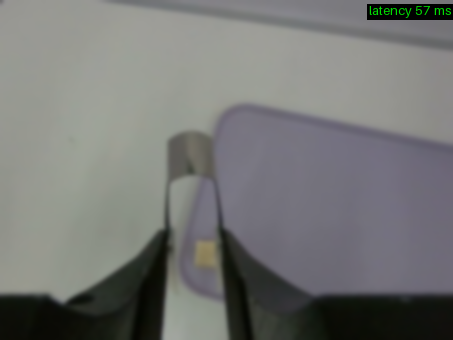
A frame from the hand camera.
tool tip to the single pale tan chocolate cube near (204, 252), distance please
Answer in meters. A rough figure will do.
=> 0.16
